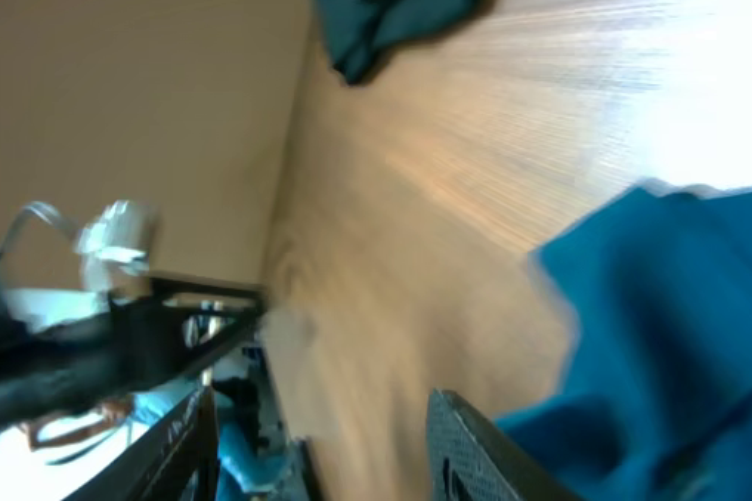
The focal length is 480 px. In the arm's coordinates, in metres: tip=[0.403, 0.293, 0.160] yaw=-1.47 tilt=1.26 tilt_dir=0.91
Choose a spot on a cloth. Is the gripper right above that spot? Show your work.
Cloth: at (671, 421)
Going straight down, the gripper lands at: (679, 400)
Gap right in the image ≈ -0.003 m
Gap up in the image ≈ -0.006 m
Image right, in the arm's axes = (cos(yaw), sin(yaw)) = (cos(-1.47), sin(-1.47)) = (0.101, -0.995)
Image up, in the arm's axes = (-sin(yaw), cos(yaw)) = (0.995, 0.101)
Move = gap right * image right + gap up * image up = -0.003 * (0.101, -0.995) + (-0.006) * (0.995, 0.101) = (-0.006, 0.002) m
New position = tip + move = (0.403, 0.293) + (-0.006, 0.002) = (0.397, 0.295) m
Distance to move = sqrt((-0.006)^2 + 0.002^2) = 0.006 m
Lined up (within 0.02 m)? 0.006 < 0.02, so yes
